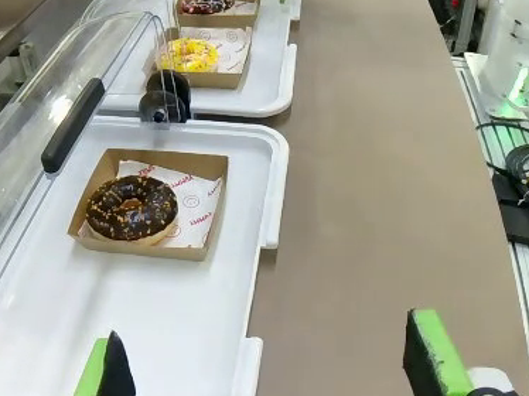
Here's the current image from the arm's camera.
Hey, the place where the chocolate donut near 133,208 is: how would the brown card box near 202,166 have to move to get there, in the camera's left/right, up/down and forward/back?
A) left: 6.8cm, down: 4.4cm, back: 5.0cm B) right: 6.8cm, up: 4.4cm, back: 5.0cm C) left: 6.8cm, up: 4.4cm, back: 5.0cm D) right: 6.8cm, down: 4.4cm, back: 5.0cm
A)
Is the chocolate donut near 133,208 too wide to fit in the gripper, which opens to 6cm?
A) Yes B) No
A)
